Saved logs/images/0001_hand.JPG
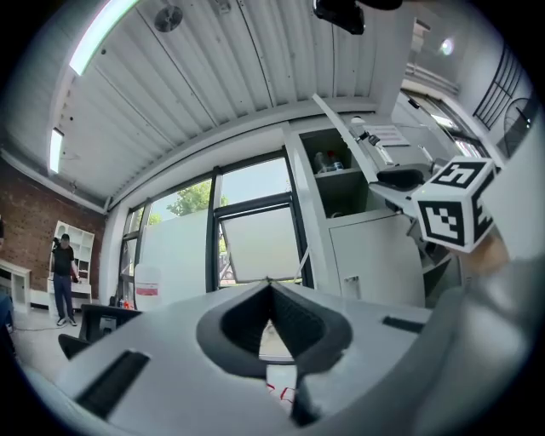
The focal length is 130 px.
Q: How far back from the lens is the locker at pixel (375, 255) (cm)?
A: ~30.0 centimetres.
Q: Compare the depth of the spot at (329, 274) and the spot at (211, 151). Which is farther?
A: The spot at (211, 151).
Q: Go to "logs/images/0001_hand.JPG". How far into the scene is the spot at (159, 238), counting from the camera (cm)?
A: ~155.7 centimetres.
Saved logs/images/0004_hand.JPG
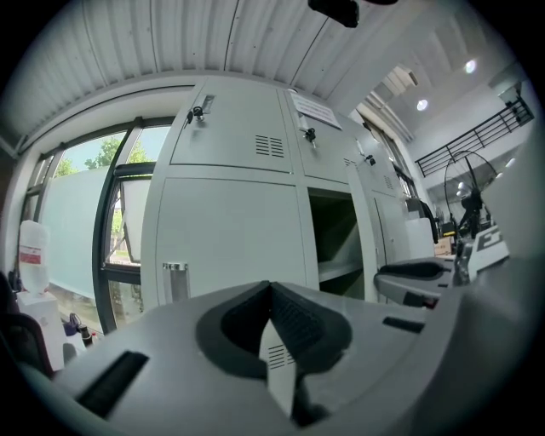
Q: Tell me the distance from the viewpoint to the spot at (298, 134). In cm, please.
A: ~32.4 centimetres.
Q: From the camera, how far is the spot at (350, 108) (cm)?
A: ~107.7 centimetres.
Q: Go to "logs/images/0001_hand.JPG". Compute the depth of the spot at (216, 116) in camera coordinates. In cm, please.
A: ~120.4 centimetres.
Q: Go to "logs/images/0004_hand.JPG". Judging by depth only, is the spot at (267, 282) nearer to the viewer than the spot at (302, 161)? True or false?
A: True.
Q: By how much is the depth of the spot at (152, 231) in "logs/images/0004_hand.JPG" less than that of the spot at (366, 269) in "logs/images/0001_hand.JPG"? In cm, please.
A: 13.1 centimetres.
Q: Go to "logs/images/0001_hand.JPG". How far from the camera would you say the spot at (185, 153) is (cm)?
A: ~137.5 centimetres.
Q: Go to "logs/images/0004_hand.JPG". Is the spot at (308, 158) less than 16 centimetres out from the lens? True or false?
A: False.
